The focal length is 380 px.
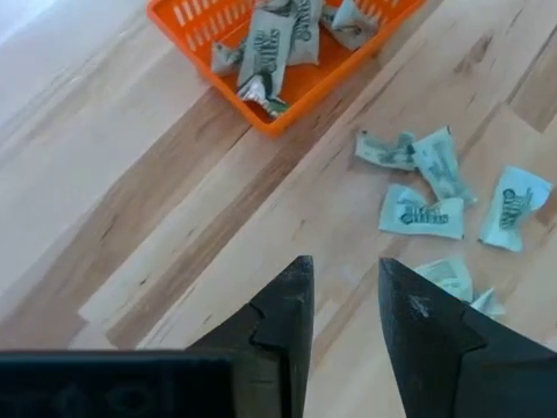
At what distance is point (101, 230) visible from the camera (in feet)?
0.872

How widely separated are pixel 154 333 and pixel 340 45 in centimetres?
25.1

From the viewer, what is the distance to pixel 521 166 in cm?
27.8

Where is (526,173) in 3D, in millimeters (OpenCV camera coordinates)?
(186, -27, 263)

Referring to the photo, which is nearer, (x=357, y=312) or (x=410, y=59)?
(x=357, y=312)

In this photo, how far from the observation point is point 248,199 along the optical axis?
271 millimetres

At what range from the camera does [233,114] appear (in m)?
0.284

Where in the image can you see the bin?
[279,113]

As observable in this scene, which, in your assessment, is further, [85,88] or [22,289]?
[85,88]

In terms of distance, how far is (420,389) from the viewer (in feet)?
0.240

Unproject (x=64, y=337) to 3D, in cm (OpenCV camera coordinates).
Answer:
(-13.5, 8.2, 25.1)

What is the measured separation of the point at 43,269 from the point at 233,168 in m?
0.140

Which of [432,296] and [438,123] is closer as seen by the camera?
[432,296]

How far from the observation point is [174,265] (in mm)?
261

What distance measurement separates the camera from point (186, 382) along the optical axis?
1.46 inches

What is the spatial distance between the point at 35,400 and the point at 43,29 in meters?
0.334

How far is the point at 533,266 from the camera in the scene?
261 mm

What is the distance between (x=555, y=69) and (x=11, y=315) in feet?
1.471
